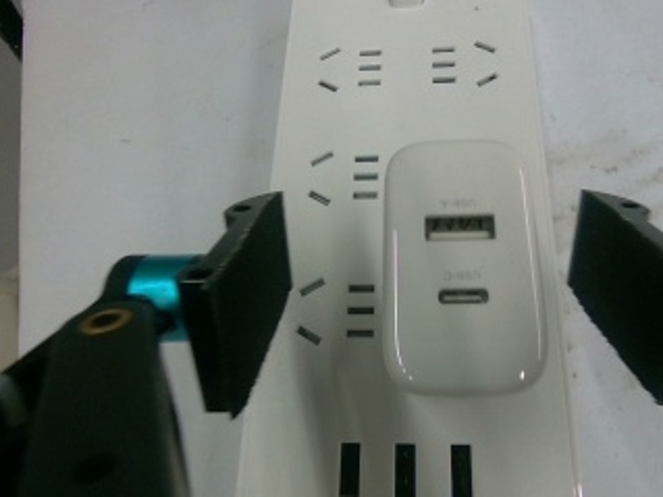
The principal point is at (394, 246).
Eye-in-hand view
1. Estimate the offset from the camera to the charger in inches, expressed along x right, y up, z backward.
[0.8, -0.2, -4.9]
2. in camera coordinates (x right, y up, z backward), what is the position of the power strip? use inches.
[0.2, 2.2, -6.0]
